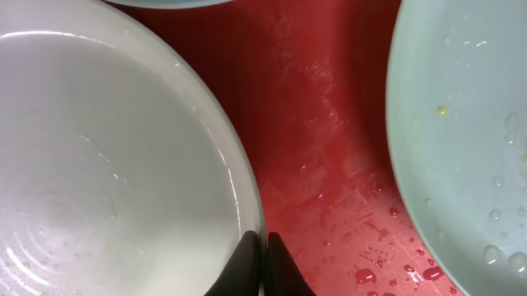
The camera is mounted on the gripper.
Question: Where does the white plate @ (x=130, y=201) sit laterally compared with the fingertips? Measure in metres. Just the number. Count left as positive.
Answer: 0.060

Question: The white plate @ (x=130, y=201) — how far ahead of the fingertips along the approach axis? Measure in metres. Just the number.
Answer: 0.029

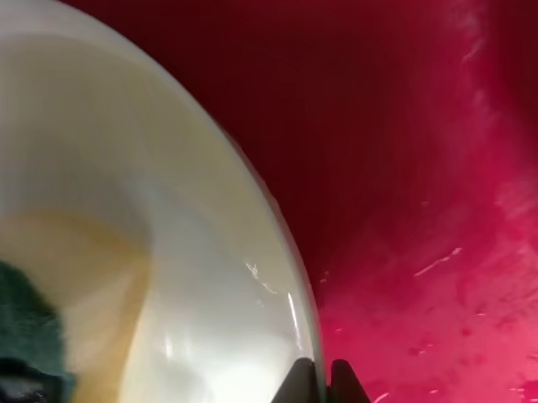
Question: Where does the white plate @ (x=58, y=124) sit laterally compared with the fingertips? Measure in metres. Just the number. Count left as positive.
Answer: 0.075

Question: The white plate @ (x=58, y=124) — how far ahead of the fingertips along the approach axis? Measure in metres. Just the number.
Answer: 0.047

